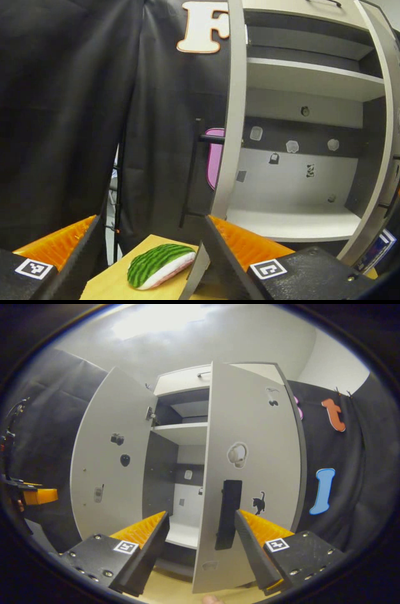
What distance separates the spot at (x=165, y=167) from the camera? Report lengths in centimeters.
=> 81.4
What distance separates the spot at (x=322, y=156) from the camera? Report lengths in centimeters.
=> 64.3
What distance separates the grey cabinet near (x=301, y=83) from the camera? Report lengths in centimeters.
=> 53.2
